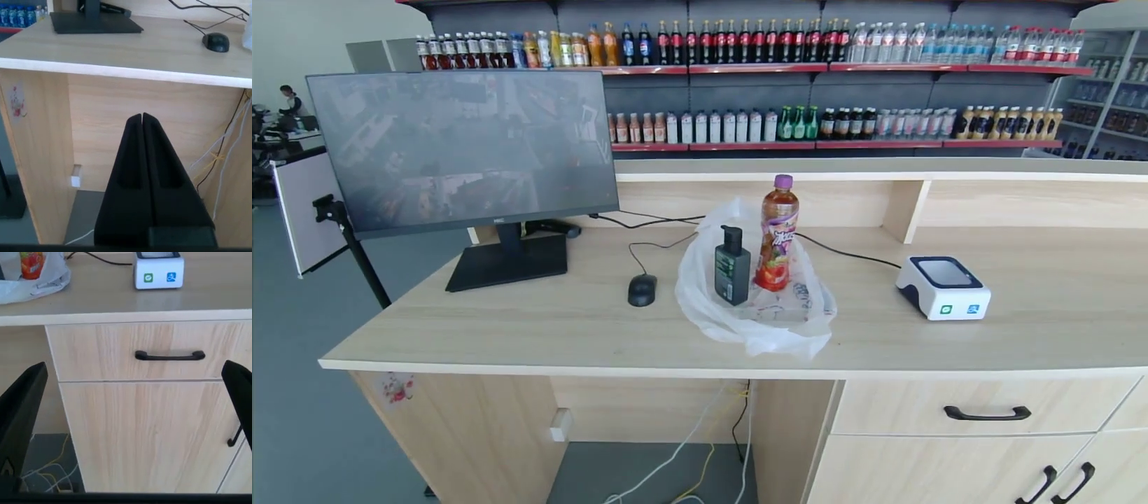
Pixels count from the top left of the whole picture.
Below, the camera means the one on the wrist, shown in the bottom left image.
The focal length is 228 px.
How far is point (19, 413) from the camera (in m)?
0.086
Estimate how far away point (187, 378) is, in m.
0.423
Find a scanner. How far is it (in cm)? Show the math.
Position in the image: (157, 268)
Edges: (133, 271), (184, 271)
Apparent span = 184 − 133 = 51 px
Actual span ≈ 9.0 cm
Distance = focal length × actual span ÷ apparent span = 228 × 9.0 ÷ 51 = 40.2 cm
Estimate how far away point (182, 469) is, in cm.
61.5
